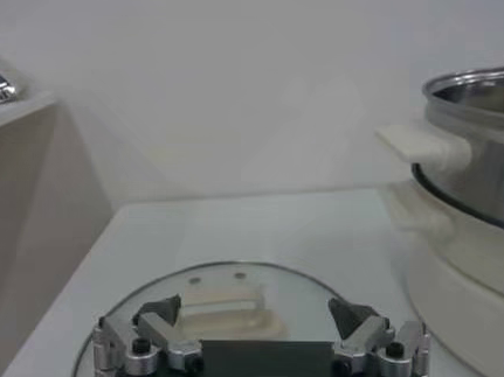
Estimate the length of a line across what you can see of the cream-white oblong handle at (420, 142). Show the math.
Actual span ≈ 8.0 cm
Edges: (375, 132), (470, 153)
Span in pixels = √((470 - 375)² + (153 - 132)²) = 97 px
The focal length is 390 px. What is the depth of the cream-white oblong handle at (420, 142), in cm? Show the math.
Depth = focal length · actual span / span in pixels = 390 · 8.0 / 97 = 32.2 cm
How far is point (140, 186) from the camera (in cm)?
70.5
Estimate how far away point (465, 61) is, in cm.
57.7
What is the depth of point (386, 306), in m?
0.415
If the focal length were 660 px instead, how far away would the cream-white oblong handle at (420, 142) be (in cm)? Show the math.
Depth = focal length · actual span / span in pixels = 660 · 8.0 / 97 = 54.4 cm
